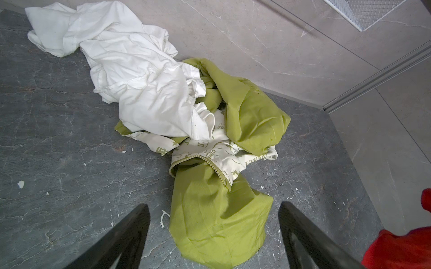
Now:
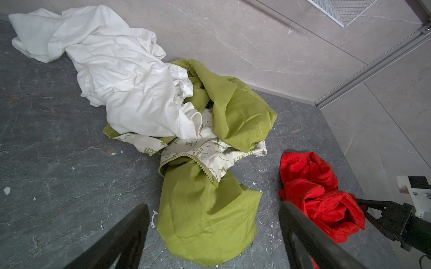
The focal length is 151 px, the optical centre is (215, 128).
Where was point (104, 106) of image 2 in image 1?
[116, 103]
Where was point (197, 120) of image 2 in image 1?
[210, 121]
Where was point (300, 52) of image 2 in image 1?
[312, 55]
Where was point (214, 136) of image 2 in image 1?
[226, 138]
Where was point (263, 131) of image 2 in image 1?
[277, 135]
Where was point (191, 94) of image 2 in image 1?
[204, 94]
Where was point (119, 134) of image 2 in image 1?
[131, 131]
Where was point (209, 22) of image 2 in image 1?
[222, 22]
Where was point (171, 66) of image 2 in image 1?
[183, 65]
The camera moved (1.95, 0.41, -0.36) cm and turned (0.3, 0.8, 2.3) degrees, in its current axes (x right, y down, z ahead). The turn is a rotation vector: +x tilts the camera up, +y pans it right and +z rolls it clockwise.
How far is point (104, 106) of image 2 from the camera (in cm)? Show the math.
Same point in image 1: (116, 103)
Lens distortion: small
With the camera's turn undone = (116, 103) rotated by (-0.3, -0.8, -2.3) degrees = (112, 108)
Disparity in x = 112 - 104 = 8 px, too small to triangulate
Depth ~ 32.6 cm
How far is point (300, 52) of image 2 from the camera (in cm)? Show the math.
Same point in image 1: (312, 55)
Lens distortion: small
With the camera's turn undone = (312, 55) rotated by (-0.3, -0.8, -2.3) degrees = (306, 53)
Disparity in x = 306 - 300 = 6 px, too small to triangulate
Depth ~ 53.1 cm
